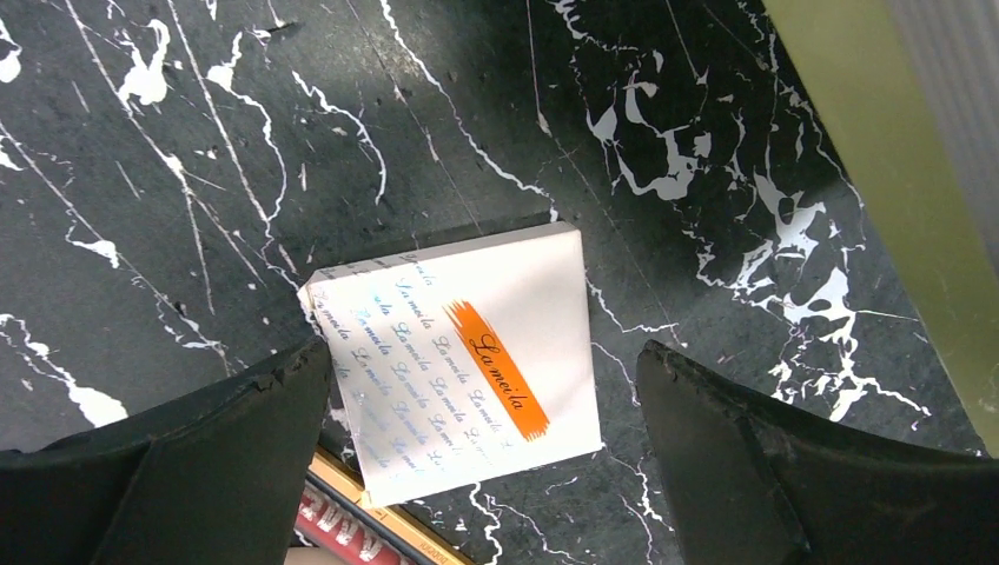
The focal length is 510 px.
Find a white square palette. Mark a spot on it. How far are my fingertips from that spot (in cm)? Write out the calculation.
Where the fingertips would meet: at (482, 348), depth ≈ 14.9 cm
White square palette: at (454, 353), depth ≈ 15.0 cm
Ahead = object depth − fingertip depth = 15.0 − 14.9 = 0.1 cm
Right of the fingertips ≈ -0.8 cm
Down from the fingertips ≈ 0.2 cm
Distance = √(ahead² + right² + down²) = √(0.1² + (-0.8)² + 0.2²) = 0.8 cm
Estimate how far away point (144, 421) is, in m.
0.085
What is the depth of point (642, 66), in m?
0.151
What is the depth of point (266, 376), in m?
0.110
